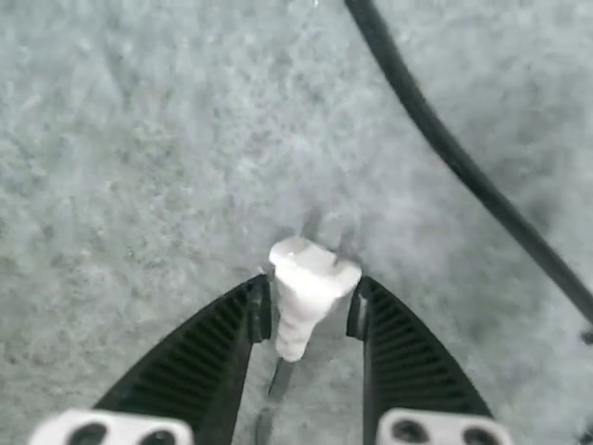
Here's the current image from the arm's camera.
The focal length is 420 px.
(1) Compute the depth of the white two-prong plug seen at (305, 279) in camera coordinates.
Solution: 4.5 inches.
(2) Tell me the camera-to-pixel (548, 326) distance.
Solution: 5.7 inches.
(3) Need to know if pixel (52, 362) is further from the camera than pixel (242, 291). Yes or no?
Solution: Yes.
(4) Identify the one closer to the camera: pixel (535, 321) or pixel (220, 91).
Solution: Pixel (220, 91).
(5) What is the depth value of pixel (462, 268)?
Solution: 5.2 inches.
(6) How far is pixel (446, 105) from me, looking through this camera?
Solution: 4.3 inches.
